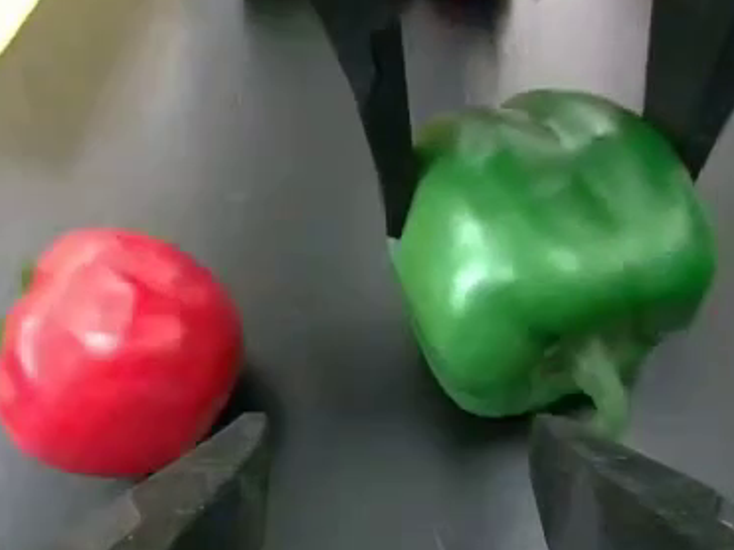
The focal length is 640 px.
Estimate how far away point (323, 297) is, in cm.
22.5
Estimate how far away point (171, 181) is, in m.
0.264
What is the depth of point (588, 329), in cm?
13.6
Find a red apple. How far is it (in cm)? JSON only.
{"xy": [113, 353], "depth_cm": 15.5}
